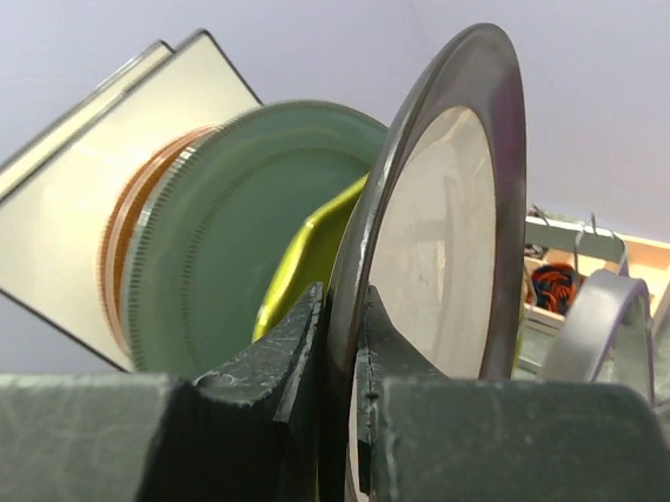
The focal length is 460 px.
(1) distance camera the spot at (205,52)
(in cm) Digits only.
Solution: 33.2
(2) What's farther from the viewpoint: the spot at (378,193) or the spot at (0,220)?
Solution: spot at (0,220)
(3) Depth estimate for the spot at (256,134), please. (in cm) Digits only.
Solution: 24.7
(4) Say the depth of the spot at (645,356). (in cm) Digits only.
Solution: 26.3
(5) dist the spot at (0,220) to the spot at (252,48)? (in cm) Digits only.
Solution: 39.8
